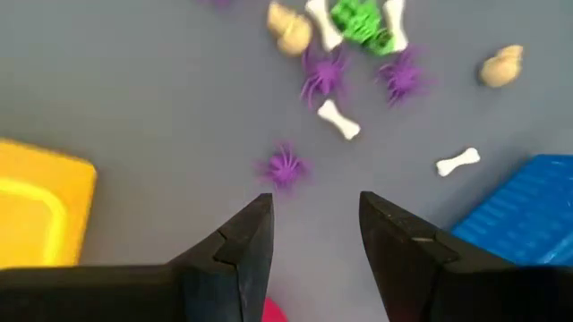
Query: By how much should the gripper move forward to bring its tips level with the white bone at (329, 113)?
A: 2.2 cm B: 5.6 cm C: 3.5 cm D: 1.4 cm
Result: B
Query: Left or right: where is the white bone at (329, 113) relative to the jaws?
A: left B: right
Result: B
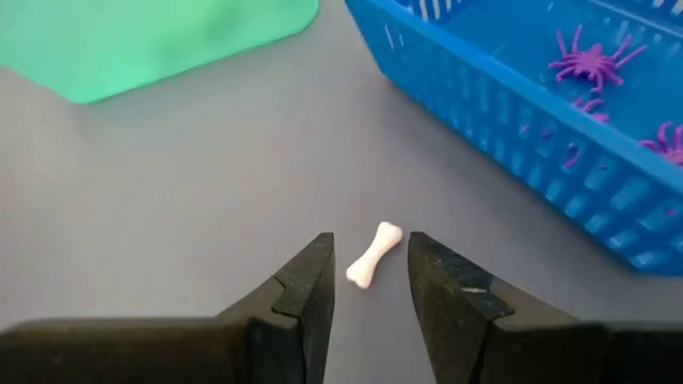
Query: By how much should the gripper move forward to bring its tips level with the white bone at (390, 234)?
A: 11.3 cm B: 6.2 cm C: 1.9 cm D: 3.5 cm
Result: C
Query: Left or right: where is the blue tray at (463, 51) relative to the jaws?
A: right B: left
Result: A
